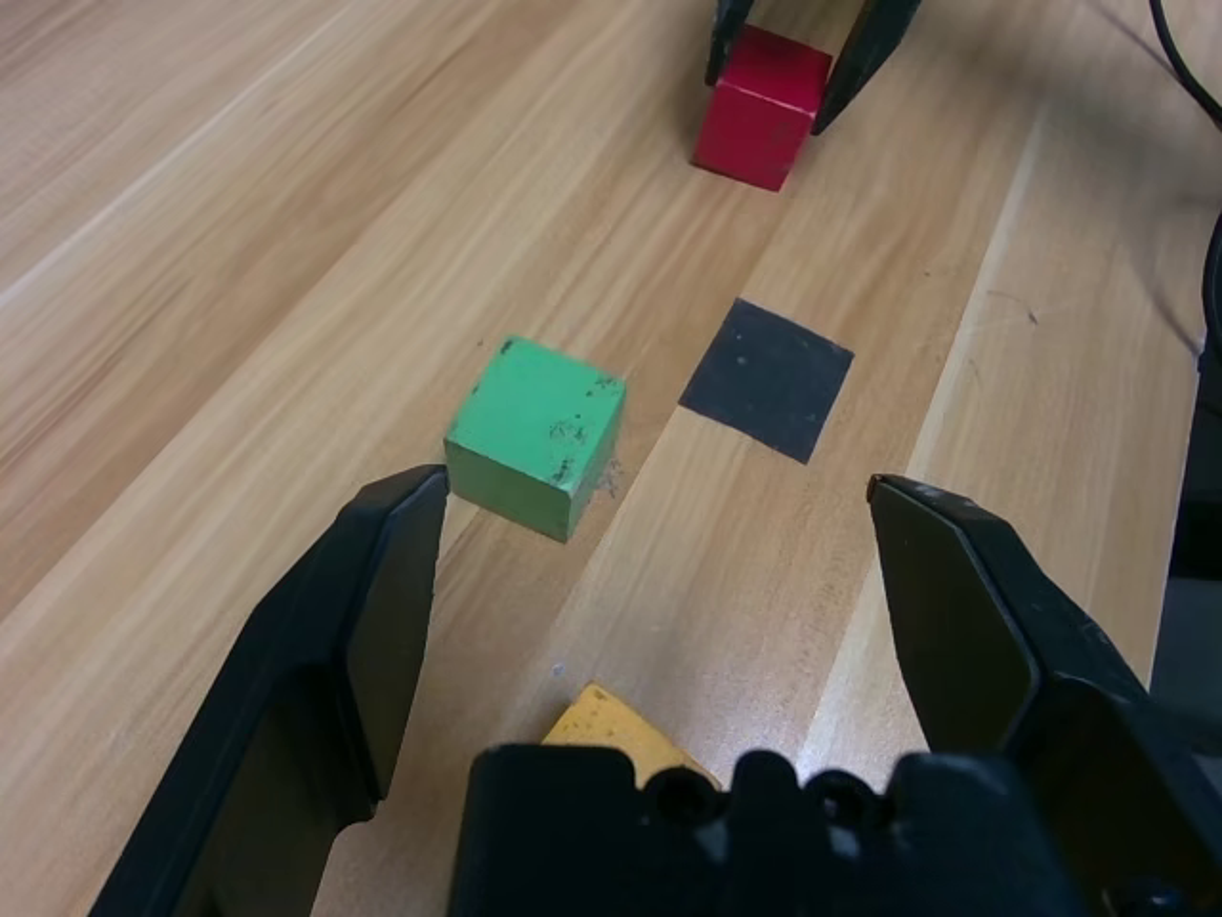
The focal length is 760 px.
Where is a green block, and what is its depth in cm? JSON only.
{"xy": [537, 432], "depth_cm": 20.6}
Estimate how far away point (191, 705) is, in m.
0.203
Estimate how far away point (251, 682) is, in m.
0.073
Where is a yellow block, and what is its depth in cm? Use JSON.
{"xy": [611, 725], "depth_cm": 17.2}
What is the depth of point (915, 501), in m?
0.109
